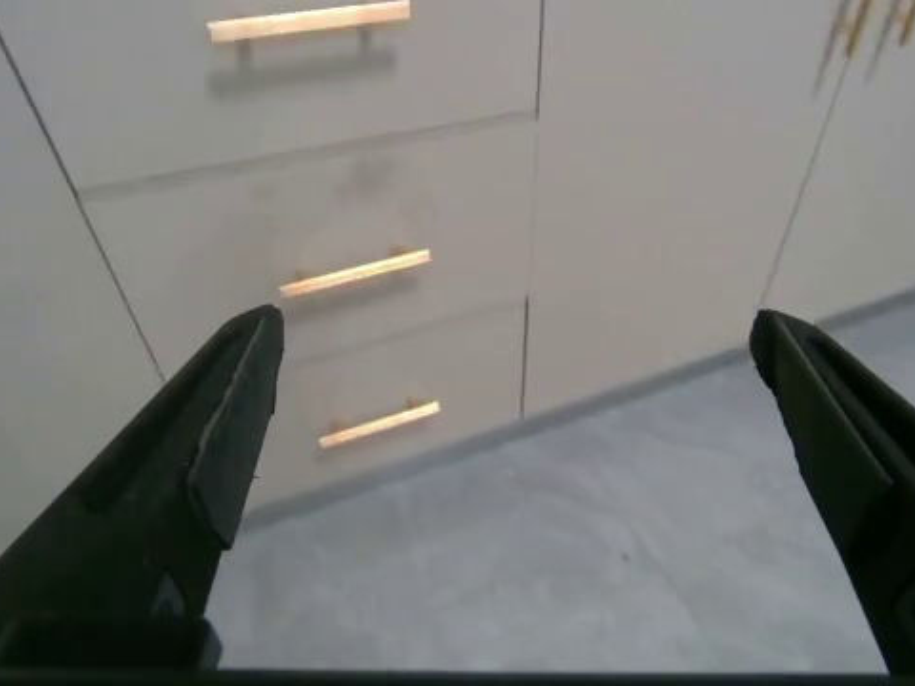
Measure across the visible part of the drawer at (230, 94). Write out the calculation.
Real size ≈ 39.6 cm
Edges: (31, 94), (534, 94)
Size in the image = 534 − 31 = 503 px
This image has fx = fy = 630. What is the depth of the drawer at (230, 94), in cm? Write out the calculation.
Depth = focal length × real size / size in the image = 630 × 39.6 / 503 = 49.6 cm
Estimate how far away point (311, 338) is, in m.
0.655
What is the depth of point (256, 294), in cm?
59.8
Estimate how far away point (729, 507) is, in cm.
93.2
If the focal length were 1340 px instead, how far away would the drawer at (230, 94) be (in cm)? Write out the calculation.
Depth = focal length × real size / size in the image = 1340 × 39.6 / 503 = 105.5 cm
